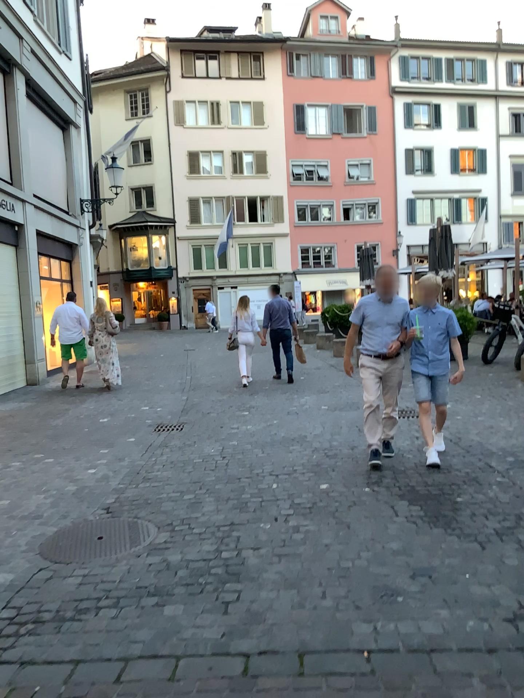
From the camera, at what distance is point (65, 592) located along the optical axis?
293cm

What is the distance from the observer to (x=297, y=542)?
130 inches

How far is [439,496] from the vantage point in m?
3.98

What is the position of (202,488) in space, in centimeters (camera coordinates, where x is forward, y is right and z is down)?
(447, -45, 113)

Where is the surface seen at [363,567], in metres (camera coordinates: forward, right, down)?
(2.95, 0.52, 1.15)

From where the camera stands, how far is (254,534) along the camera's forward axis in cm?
347

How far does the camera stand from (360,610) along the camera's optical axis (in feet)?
8.31

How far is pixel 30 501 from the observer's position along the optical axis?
4.35m

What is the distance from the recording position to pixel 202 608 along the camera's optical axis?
2645 mm

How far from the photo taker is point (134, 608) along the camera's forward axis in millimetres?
2701

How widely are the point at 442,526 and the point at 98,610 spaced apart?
1.98m

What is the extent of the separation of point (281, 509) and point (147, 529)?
88 cm

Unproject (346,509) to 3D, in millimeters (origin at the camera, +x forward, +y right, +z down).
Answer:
(3787, 560, 1100)

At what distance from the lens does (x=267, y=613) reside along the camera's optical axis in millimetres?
2553
